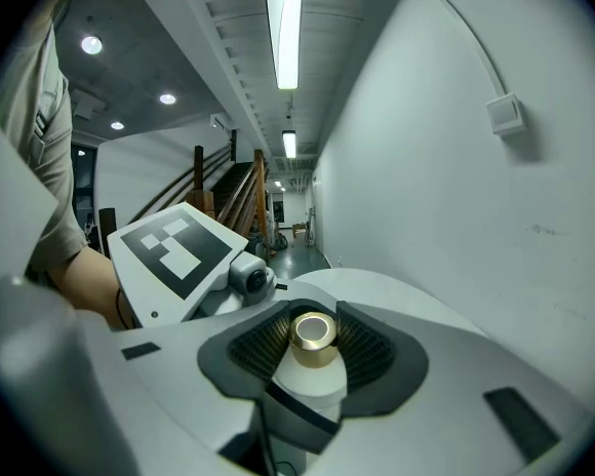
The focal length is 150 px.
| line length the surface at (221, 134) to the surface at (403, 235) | 17.5 feet |
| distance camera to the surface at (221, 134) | 12.9 feet |
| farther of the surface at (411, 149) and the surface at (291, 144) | the surface at (291, 144) |
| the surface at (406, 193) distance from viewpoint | 2.0 feet |
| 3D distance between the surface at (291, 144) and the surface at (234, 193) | 4.7 feet |
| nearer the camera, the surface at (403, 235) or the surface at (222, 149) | the surface at (403, 235) |
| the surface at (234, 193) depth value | 5.7 feet |
